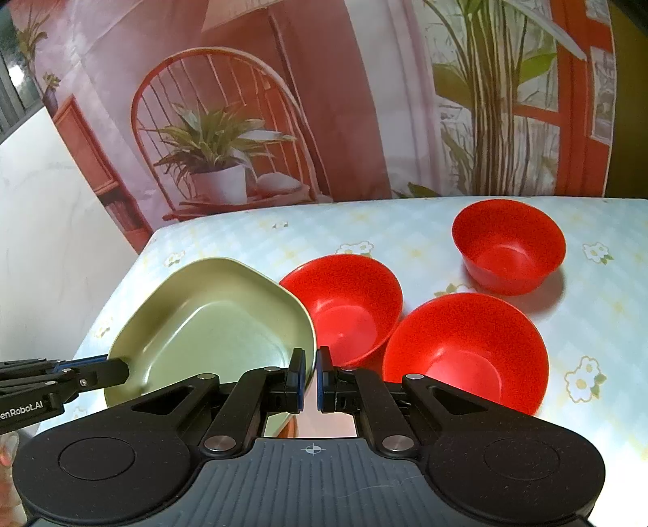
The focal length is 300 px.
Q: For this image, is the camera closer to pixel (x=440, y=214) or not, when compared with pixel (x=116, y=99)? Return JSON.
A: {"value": true}
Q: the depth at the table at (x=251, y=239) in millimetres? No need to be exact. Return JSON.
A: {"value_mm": 446}
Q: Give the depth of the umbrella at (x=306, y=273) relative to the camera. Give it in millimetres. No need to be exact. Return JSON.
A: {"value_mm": null}
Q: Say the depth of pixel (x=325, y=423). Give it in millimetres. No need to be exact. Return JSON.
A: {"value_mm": 220}
